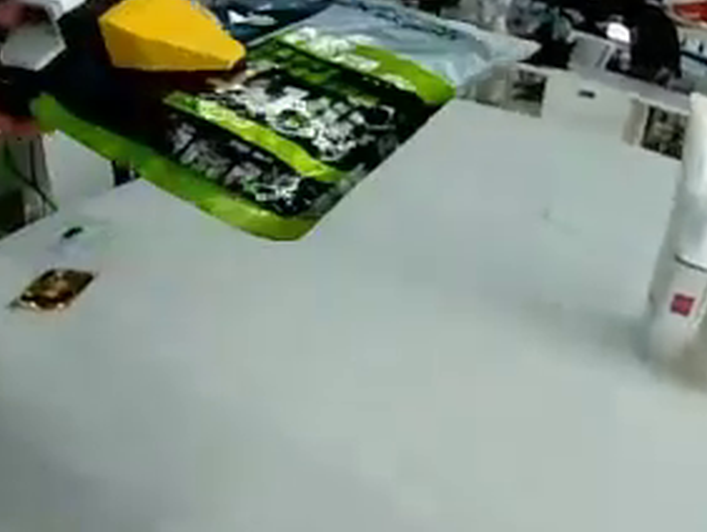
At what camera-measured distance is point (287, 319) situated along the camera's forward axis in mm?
353

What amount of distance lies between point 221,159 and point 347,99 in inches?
1.70

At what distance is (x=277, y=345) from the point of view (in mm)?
328

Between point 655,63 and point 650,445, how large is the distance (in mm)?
4356

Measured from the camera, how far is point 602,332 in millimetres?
353

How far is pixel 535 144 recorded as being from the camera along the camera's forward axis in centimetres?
84.2

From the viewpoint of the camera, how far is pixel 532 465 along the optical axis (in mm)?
244

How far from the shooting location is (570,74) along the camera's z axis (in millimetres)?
2171

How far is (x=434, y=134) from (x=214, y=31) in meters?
0.714

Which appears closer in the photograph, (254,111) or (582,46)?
(254,111)

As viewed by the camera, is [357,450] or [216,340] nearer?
[357,450]

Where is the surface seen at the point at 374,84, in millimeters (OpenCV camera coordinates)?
(6, -57, 158)

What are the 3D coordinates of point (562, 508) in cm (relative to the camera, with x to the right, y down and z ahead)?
(10.0, 11.4, 21.9)

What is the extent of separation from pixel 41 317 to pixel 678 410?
449 mm

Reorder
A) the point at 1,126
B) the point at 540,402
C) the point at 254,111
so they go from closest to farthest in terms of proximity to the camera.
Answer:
the point at 254,111 → the point at 1,126 → the point at 540,402

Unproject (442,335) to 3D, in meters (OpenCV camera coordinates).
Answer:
(0.059, 0.045, 0.343)

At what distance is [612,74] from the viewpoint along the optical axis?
2.678 metres

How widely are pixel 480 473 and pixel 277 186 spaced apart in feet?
0.601

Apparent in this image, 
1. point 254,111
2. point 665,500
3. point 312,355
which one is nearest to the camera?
point 254,111

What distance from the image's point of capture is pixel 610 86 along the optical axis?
209.5cm

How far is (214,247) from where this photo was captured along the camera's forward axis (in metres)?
0.445

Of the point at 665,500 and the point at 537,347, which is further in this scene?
the point at 537,347

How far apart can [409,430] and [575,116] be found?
2.251 meters
